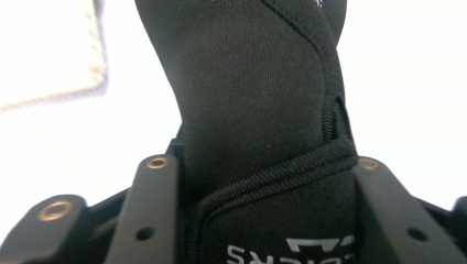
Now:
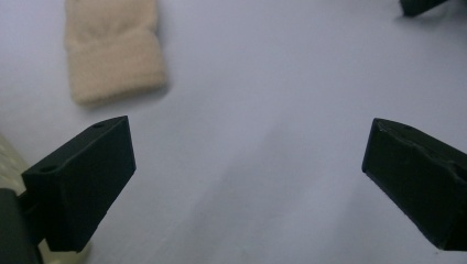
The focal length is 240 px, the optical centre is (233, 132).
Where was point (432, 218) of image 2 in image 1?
on the gripper
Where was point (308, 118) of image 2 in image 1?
hidden
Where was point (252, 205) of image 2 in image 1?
out of view
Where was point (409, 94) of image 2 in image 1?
out of view
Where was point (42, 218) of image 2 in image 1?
on the gripper
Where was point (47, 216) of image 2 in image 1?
on the gripper
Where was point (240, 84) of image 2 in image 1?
hidden
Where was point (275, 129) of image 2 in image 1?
hidden
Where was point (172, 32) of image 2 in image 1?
out of view
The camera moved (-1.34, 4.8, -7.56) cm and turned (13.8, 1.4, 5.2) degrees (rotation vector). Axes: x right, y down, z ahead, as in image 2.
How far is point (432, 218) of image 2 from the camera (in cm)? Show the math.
Same point in image 1: it moves with the camera, so can't triangulate
Depth by eye ~ 6.0 cm
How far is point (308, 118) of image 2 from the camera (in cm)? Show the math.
Same point in image 1: hidden, so can't triangulate
Depth by eye ~ 18.2 cm
